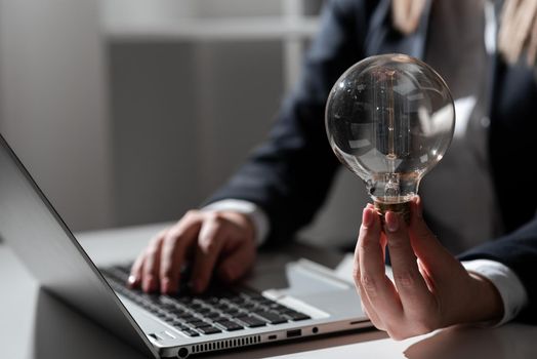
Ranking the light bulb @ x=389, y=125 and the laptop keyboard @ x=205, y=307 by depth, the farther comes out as the laptop keyboard.
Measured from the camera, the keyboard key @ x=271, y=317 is 1.16 meters away.
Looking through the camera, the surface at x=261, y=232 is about 1.50 meters away.
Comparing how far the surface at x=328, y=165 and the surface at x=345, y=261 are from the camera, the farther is the surface at x=328, y=165.
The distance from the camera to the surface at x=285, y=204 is 1.59 meters.
